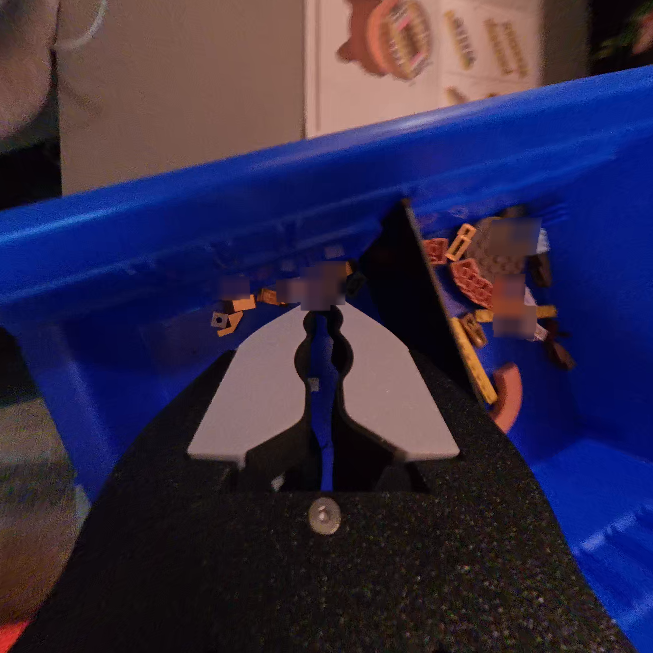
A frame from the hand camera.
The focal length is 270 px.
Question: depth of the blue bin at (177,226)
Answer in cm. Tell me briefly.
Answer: From the lens, the blue bin at (177,226) is about 7.1 centimetres away.

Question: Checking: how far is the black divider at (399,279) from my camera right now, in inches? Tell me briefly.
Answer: The depth of the black divider at (399,279) is 5.0 inches.

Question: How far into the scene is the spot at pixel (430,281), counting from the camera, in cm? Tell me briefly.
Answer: The distance from the camera to the spot at pixel (430,281) is 10.2 centimetres.

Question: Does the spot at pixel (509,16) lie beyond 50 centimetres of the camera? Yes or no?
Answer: No.

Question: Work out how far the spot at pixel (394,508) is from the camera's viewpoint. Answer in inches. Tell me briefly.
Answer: Relative to the camera, the spot at pixel (394,508) sits at a depth of 2.0 inches.

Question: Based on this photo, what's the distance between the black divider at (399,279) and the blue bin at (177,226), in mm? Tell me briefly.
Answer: Between the black divider at (399,279) and the blue bin at (177,226), the distance is 92 millimetres.

